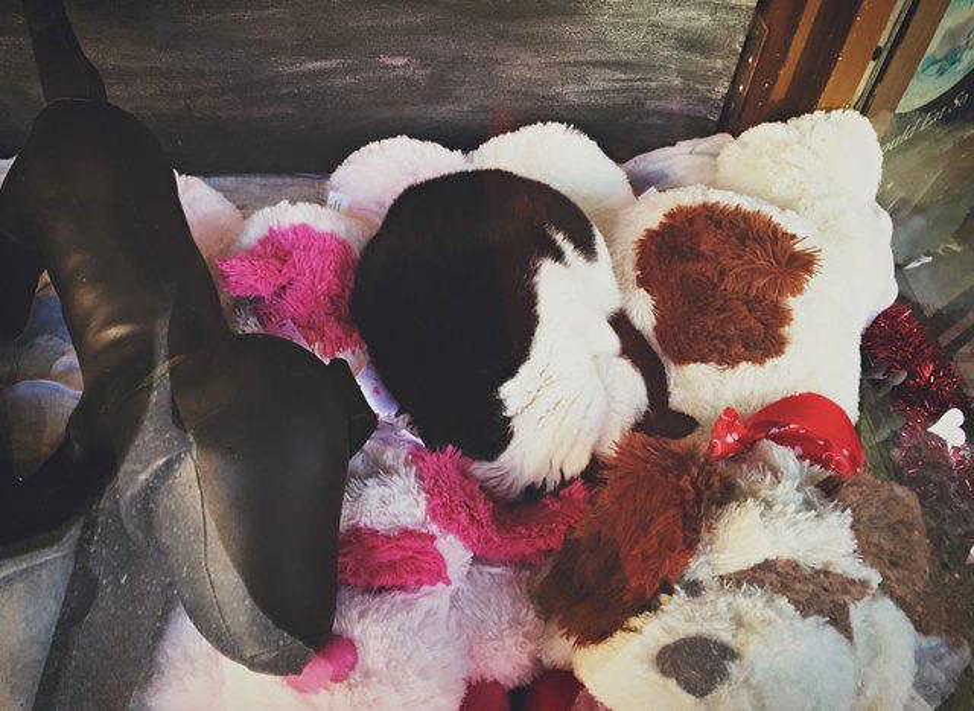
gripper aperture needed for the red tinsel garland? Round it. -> 7 cm
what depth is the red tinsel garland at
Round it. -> 112 cm
